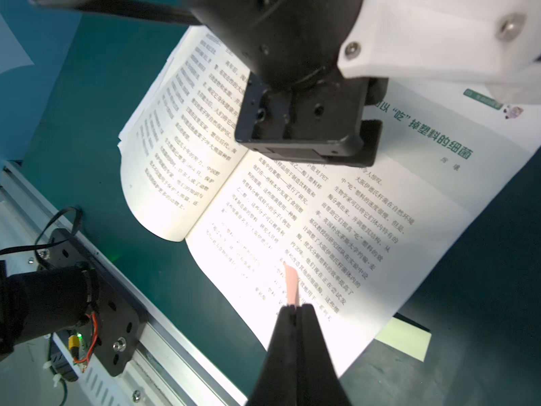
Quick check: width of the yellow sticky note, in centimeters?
2.0 cm

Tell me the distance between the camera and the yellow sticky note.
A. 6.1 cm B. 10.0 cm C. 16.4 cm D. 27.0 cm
C.

